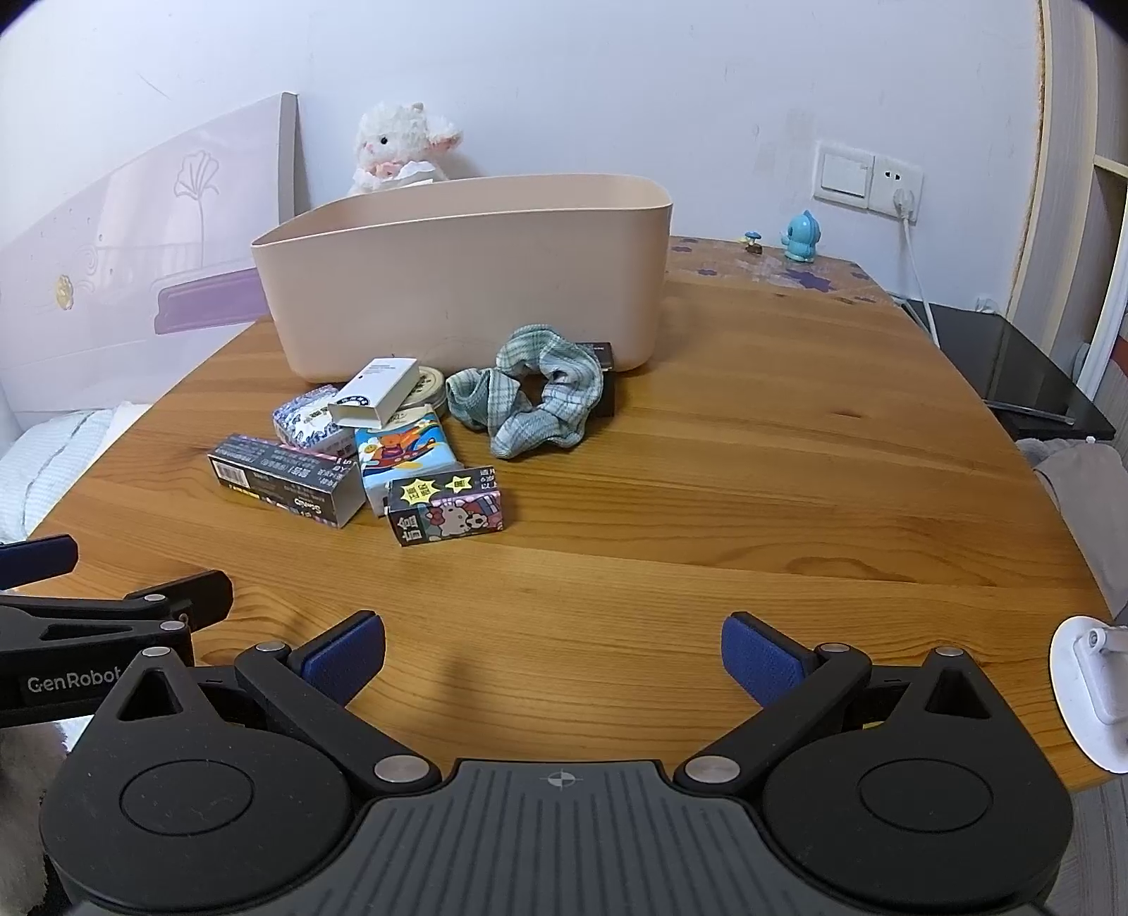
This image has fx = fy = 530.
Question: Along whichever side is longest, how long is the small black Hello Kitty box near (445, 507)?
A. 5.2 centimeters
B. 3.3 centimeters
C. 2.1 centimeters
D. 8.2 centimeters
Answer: A.

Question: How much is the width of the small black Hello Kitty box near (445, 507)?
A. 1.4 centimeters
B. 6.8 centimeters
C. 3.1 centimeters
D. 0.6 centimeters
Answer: C.

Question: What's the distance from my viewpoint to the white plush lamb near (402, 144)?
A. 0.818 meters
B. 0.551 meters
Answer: B.

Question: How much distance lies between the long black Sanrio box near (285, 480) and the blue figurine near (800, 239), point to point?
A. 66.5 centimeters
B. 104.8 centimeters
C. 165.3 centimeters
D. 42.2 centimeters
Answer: A.

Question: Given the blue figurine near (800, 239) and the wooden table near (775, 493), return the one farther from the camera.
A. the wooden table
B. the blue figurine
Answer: B.

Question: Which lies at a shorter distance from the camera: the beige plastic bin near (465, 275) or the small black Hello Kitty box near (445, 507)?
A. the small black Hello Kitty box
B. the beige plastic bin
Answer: A.

